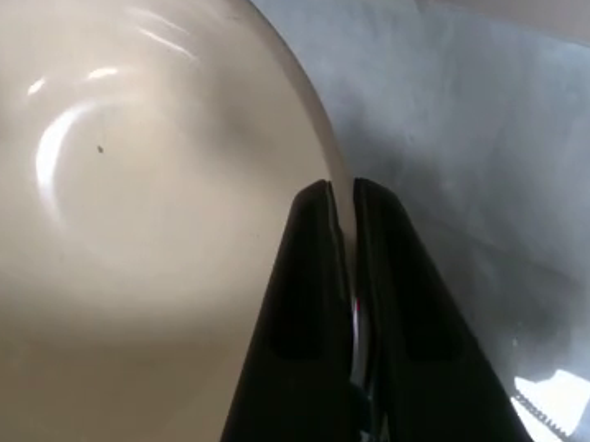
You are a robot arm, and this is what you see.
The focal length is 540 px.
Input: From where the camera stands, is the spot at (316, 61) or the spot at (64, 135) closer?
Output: the spot at (64, 135)
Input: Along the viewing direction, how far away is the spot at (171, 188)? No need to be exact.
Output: 18 cm
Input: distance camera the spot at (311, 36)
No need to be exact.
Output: 76 cm
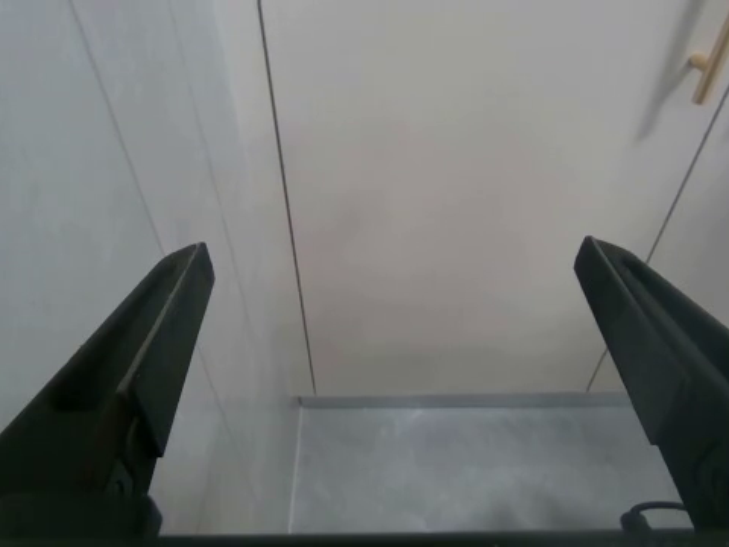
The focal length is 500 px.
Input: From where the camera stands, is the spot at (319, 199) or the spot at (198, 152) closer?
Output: the spot at (198, 152)
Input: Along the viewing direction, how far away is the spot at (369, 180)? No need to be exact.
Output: 53 cm
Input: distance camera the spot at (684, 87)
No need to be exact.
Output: 46 cm
